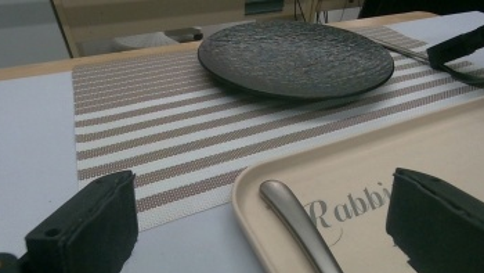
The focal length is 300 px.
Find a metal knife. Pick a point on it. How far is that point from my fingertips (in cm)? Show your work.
Where the fingertips would meet: at (257, 185), depth ≈ 11.4 cm
Metal knife: at (314, 250), depth ≈ 15.9 cm
Ahead = object depth - fingertip depth = 15.9 - 11.4 = 4.5 cm
Right of the fingertips ≈ 3.4 cm
Down from the fingertips ≈ 3.7 cm
Total distance = √(ahead² + right² + down²) = √(4.5² + 3.4² + 3.7²) = 6.7 cm
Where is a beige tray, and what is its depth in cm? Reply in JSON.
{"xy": [463, 146], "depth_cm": 23.6}
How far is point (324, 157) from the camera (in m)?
0.220
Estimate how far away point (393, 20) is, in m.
0.562
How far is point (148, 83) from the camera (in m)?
0.316
